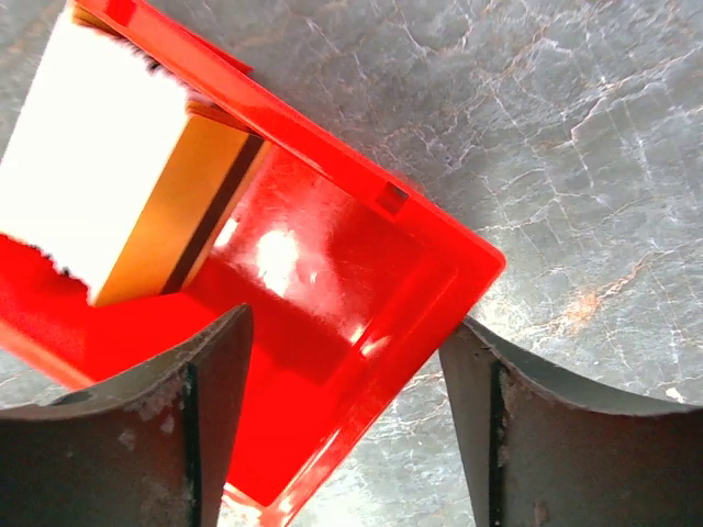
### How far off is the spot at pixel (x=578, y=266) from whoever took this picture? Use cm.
about 18.5 cm

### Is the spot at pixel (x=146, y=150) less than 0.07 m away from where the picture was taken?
no

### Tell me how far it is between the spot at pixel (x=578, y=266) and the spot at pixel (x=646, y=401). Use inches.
about 5.0 in

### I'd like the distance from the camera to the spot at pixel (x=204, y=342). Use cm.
about 11.0 cm

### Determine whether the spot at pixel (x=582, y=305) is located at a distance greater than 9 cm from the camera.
yes

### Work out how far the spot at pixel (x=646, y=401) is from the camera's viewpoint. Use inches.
about 2.7 in

